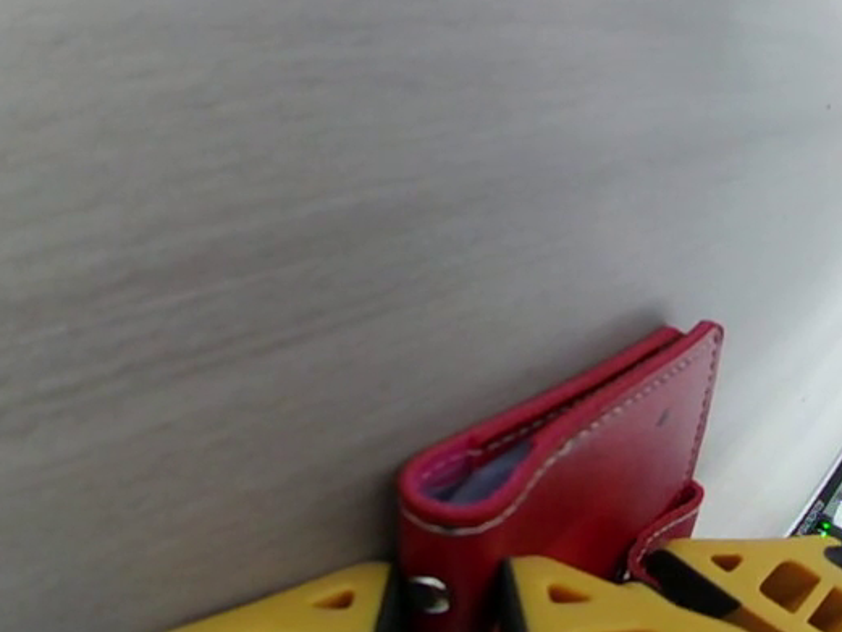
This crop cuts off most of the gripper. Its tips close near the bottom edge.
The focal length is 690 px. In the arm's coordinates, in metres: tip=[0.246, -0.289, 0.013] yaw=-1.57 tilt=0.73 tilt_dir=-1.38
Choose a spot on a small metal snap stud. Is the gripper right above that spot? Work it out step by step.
Small metal snap stud: pixel (425, 592)
Where the gripper would land: (439, 605)
Error right in the picture ≈ -0.006 m
Error up in the picture ≈ 0.010 m
Picture right, in the arm's axes = (cos(yaw), sin(yaw)) = (cos(-1.57), sin(-1.57)) = (0.001, -1.000)
Picture up, in the arm's axes = (-sin(yaw), cos(yaw)) = (1.000, 0.001)
Move = error right * picture right + error up * picture up = -0.006 * (0.001, -1.000) + 0.010 * (1.000, 0.001) = (0.010, 0.006) m
Goal = tip + move = (0.246, -0.289) + (0.010, 0.006) = (0.256, -0.283) m
Length of the move = sqrt(0.010^2 + 0.006^2) = 0.012 m
Lined up (within 0.02 m)? 0.012 < 0.02, so yes
